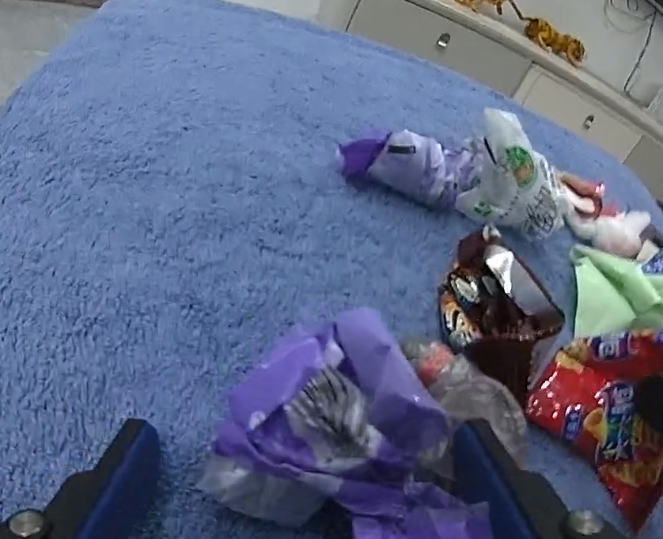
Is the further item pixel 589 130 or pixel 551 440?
pixel 589 130

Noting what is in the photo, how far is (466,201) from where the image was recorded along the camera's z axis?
256 mm

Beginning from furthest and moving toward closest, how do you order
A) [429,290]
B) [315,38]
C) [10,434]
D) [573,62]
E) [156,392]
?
[573,62] → [315,38] → [429,290] → [156,392] → [10,434]

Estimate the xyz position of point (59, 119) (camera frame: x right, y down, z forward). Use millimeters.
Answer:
(-133, -76, 205)

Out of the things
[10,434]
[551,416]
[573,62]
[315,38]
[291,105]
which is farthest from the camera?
[573,62]

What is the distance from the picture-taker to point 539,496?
8.2cm

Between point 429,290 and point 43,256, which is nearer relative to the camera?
point 43,256

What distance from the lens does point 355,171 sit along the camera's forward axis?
239mm

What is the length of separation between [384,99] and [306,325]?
227 millimetres

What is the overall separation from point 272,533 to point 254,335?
6.8 centimetres

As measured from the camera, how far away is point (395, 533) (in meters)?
0.101

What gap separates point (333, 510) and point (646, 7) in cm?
215.7

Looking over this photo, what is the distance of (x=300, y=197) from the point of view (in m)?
0.224

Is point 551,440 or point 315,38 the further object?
point 315,38

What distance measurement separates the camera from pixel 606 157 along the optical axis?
49.9 centimetres

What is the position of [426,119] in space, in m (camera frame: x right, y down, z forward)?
(0.071, -0.112, 0.344)

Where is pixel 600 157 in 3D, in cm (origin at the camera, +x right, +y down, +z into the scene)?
(30.8, -13.0, 48.5)

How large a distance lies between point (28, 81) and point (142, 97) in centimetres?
7.0

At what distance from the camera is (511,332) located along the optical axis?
0.517 ft

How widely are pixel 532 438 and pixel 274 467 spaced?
117 millimetres

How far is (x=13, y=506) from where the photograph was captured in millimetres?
96

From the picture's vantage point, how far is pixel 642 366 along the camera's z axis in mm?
157

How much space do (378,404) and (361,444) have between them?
1.0 centimetres
